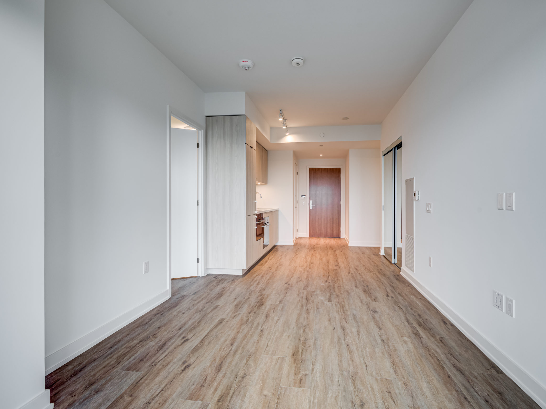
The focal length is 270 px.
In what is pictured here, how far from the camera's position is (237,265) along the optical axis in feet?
12.8

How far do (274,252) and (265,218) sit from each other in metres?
0.94

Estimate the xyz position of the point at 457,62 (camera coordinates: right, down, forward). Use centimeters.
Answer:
(158, -121, 221)

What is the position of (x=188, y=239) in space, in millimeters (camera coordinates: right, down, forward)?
(-1167, 492, 3820)

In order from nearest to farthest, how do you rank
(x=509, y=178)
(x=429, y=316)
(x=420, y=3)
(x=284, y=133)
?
(x=509, y=178) < (x=420, y=3) < (x=429, y=316) < (x=284, y=133)

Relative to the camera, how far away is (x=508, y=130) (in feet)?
5.26

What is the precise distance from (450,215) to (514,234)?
80 cm

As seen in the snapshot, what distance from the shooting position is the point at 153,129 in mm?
2756

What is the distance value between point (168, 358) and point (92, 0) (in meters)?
2.63

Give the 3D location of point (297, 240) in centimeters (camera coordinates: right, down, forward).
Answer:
(68, 97, 719)

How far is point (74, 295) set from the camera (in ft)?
6.23

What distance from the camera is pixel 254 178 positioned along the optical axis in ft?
14.2

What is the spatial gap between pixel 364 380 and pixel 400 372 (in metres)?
0.26

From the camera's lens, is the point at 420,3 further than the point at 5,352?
Yes

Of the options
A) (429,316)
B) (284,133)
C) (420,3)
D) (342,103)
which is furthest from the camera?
(284,133)

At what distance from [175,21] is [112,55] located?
60cm

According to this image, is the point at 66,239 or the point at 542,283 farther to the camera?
the point at 66,239

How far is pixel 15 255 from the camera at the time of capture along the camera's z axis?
134cm

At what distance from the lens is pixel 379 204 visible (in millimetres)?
5951

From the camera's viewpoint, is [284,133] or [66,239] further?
[284,133]

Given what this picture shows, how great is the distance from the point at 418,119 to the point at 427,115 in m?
0.30

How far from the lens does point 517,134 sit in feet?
5.01

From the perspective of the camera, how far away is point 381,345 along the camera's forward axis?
195 cm
